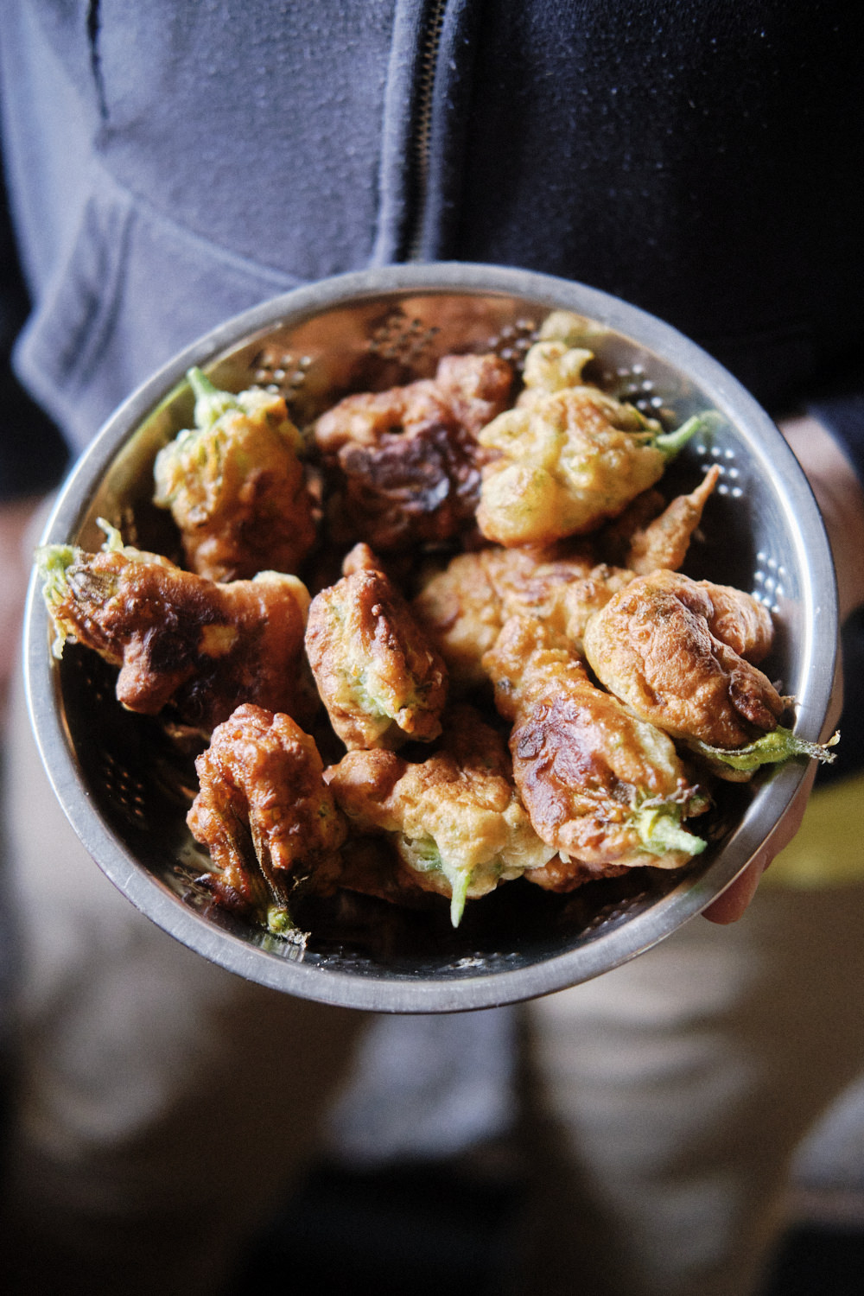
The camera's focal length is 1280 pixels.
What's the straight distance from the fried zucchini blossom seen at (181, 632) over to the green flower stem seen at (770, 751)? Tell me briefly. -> Roughly 16.9 cm.
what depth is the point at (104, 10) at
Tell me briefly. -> 41.7 cm.
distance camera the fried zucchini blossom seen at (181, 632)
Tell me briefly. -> 37.2 cm or so.
